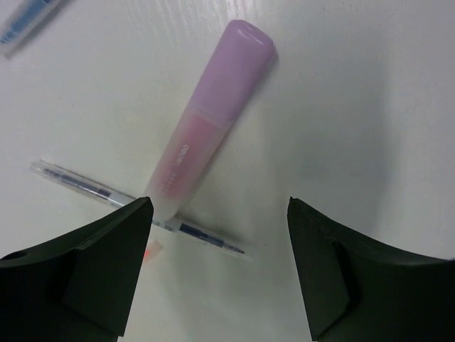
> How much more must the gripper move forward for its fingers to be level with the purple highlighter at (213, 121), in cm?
Approximately 3.2 cm.
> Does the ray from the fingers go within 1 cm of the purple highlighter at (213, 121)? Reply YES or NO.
NO.
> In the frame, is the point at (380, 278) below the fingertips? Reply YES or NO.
YES.
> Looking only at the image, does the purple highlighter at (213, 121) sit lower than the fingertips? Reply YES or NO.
NO.
